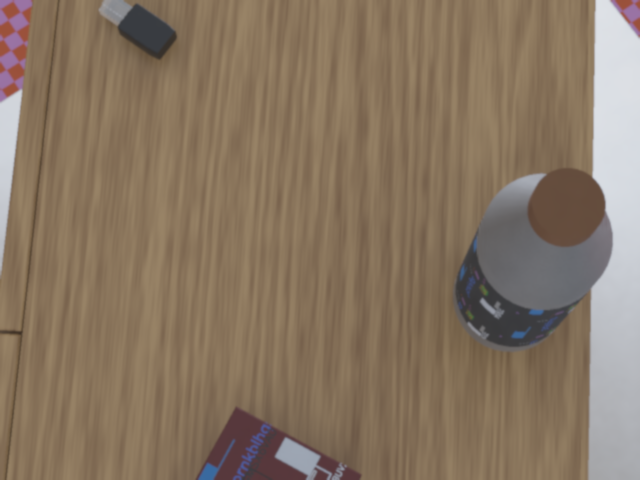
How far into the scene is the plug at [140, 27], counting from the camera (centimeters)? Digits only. 79.9
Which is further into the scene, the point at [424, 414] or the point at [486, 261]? point at [424, 414]
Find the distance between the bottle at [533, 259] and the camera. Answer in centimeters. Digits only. 62.9
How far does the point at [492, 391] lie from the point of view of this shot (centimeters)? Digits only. 76.6
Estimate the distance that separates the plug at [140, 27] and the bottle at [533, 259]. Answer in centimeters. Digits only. 28.1
